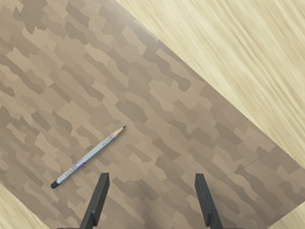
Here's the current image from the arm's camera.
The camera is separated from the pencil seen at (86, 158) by 212 mm.
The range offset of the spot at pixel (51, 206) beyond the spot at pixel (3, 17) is 33 mm.
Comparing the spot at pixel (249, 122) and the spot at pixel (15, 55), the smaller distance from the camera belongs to the spot at pixel (249, 122).
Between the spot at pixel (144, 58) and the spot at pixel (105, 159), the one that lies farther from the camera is the spot at pixel (105, 159).
